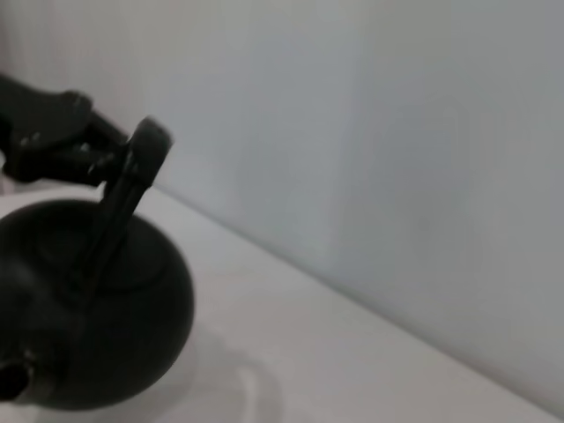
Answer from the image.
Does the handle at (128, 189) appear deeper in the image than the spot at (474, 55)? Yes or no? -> no
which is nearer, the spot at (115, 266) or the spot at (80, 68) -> spot at (115, 266)
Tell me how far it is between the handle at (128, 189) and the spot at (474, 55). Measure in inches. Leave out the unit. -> 9.3
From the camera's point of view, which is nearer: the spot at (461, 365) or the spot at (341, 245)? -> spot at (461, 365)
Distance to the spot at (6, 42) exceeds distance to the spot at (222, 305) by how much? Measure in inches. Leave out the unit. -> 23.6
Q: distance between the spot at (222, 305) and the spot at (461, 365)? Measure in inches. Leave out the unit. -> 8.0
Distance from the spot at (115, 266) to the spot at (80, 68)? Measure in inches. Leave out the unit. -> 26.1
